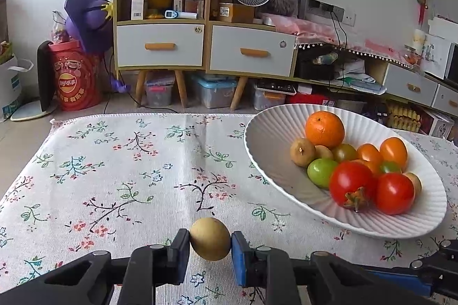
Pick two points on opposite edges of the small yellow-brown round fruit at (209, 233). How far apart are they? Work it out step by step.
Real size ~ 2.5 cm
Opposite edges: (208, 217), (213, 261)
Apparent size = sqrt((213 - 208)**2 + (261 - 217)**2) = 44 px
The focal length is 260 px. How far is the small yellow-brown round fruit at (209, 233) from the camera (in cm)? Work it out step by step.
Depth = focal length * real size / apparent size = 260 * 2.5 / 44 = 14.8 cm
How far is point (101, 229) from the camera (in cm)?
18.3
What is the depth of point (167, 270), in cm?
10.1
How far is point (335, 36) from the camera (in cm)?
95.9
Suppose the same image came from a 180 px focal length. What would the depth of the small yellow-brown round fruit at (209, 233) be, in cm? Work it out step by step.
Depth = focal length * real size / apparent size = 180 * 2.5 / 44 = 10.2 cm
